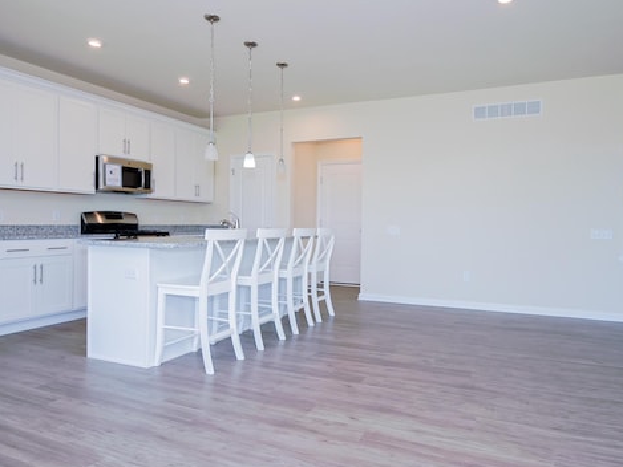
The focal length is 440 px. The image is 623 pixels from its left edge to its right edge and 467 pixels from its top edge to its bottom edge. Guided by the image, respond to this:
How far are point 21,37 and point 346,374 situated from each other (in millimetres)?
4249

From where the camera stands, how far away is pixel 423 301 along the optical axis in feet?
19.3

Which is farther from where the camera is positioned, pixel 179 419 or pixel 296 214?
pixel 296 214

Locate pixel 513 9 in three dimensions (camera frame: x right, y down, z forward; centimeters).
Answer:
(163, -181, 342)

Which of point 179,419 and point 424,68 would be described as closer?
point 179,419

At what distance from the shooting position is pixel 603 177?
16.4ft

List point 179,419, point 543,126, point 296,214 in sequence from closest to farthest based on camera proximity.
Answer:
1. point 179,419
2. point 543,126
3. point 296,214

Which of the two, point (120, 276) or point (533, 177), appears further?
point (533, 177)

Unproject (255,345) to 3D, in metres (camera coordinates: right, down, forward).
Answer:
(-0.49, 0.99, 3.93)

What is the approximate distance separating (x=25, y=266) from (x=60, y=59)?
2231mm

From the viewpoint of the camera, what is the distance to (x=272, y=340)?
4.13 m

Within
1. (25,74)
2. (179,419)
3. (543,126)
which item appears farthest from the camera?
(543,126)

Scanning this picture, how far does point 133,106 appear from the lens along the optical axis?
5.83 meters

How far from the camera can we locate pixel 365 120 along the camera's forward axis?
621 cm

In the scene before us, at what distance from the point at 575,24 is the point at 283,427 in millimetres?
3938

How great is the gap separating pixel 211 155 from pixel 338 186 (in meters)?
3.75

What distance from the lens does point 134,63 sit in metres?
4.78

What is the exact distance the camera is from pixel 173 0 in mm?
3358

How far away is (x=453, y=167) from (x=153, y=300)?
4.11 m

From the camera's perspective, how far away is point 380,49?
427 cm

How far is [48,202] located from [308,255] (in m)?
3.10

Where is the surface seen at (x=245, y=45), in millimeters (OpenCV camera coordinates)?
(-653, -1854, 4225)

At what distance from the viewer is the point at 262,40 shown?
13.4 ft
